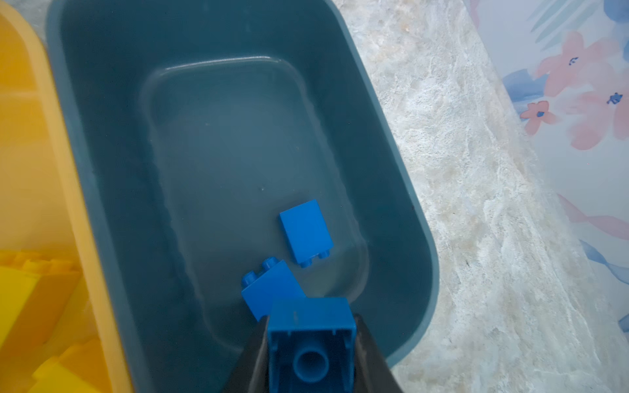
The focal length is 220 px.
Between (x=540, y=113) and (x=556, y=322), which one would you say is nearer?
(x=556, y=322)

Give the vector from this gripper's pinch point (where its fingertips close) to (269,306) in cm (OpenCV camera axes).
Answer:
(-2.4, 0.9, 4.1)

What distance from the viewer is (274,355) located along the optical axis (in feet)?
0.245

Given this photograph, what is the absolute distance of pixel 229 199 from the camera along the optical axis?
0.560 feet

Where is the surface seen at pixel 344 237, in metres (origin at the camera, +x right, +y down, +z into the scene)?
(0.029, 0.030, 0.191)

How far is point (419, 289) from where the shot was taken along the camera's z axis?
0.140 meters

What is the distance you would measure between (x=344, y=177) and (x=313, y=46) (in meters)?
0.103

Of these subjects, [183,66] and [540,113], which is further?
[540,113]

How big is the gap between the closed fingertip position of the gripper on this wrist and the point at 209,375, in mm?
70

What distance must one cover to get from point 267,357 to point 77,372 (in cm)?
10.6

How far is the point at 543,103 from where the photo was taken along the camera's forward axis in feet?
1.104

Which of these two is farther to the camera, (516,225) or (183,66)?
(516,225)

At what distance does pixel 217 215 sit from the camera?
0.544 feet

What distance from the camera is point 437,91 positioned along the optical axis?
26.8 centimetres

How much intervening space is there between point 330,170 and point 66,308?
0.650 feet

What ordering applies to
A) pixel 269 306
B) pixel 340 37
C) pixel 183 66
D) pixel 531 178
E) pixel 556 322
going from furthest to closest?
pixel 531 178 → pixel 556 322 → pixel 183 66 → pixel 340 37 → pixel 269 306

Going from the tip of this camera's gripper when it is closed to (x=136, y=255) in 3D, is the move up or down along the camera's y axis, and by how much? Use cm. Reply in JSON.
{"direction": "up", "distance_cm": 2.6}

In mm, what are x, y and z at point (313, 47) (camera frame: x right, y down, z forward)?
(3, -117, 181)

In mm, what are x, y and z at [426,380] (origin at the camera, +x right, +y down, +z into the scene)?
(102, 146, 192)

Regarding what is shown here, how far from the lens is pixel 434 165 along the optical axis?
243 millimetres

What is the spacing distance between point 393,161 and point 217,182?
5.10 inches

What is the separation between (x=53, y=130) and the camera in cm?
9.5

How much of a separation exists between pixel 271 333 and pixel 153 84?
189 mm

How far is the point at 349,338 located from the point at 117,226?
4.27 inches

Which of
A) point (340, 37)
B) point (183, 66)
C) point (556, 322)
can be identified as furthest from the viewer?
point (556, 322)

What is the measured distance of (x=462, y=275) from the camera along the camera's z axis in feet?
0.737

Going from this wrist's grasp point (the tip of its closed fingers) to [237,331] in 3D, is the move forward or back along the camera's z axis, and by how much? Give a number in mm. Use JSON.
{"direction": "forward", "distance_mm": 60}
